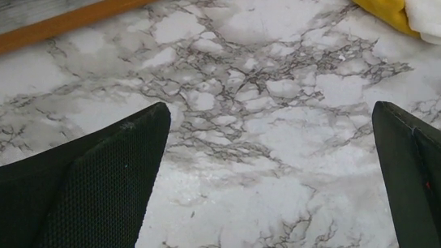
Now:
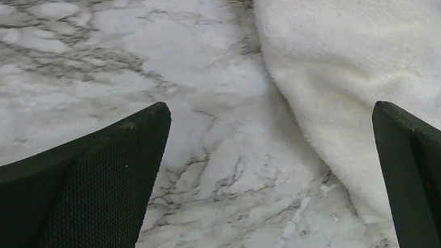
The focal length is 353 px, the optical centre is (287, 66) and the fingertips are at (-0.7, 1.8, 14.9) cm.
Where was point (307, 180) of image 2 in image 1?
[385, 244]
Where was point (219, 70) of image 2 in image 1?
[318, 157]
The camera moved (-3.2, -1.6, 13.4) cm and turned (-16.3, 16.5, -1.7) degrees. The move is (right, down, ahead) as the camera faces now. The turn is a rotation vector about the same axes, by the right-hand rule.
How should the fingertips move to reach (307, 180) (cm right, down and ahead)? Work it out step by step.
In image 1: (385, 244)
Lens distortion: small
Corrected for the turn = (385, 244) rotated by (16.3, -16.5, 1.7) degrees = (273, 128)
Disparity in y = 128 - 180 = -52 px
Pixels from centre = 128 - 66 = 62 px
Depth = (focal length × move down - pixels from centre × move ahead) / disparity = (353 × (-1.6) - 62 × 13.4) / (-52) = (-564.8 - 830.8) / (-52) = -1395.6 / (-52) = 26.8 cm
Right of the camera = (x - centre x) × depth / focal length = (307 - 287) × 26.8 / 353 = 1.5 cm
Down from the camera = (y - centre y) × depth / focal length = (180 - 66) × 26.8 / 353 = 8.7 cm
Offset = (right, down, depth) - fingertips = (1.5, 8.7, 26.8) - (-0.7, 1.8, 14.9) = (2.2, 6.9, 11.9) cm
Between the fingers? no
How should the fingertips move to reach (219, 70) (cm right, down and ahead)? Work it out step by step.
In image 1: (318, 157)
Lens distortion: small
Corrected for the turn = (318, 157) rotated by (16.3, -16.5, 1.7) degrees = (214, 54)
Disparity in y = 54 - 70 = -16 px
Pixels from centre = 54 - 66 = -12 px
Depth = (focal length × move down - pixels from centre × move ahead) / disparity = (353 × (-1.6) - (-12) × 13.4) / (-16) = (-564.8 - (-160.8)) / (-16) = -404 / (-16) = 25.2 cm
Right of the camera = (x - centre x) × depth / focal length = (219 - 287) × 25.2 / 353 = -4.9 cm
Down from the camera = (y - centre y) × depth / focal length = (70 - 66) × 25.2 / 353 = 0.3 cm
Offset = (right, down, depth) - fingertips = (-4.9, 0.3, 25.2) - (-0.7, 1.8, 14.9) = (-4.2, -1.5, 10.3) cm
Between the fingers? no
